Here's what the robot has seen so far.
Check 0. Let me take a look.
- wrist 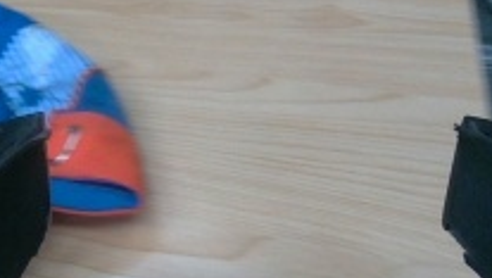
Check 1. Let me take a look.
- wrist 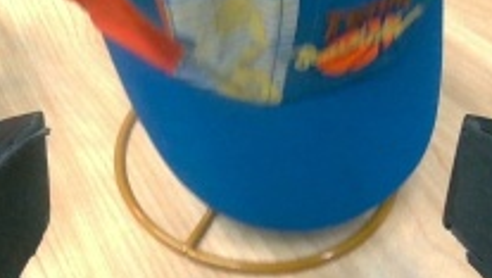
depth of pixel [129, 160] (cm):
29.2
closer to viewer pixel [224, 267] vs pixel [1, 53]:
pixel [224, 267]
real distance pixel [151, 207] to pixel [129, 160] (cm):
3.7
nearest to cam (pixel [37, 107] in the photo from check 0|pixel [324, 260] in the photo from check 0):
pixel [324, 260] in the photo from check 0
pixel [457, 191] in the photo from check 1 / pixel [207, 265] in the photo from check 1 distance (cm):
16.7
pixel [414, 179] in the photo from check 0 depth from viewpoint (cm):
23.0
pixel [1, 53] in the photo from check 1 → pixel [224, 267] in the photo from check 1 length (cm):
23.8
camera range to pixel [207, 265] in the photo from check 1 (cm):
24.6
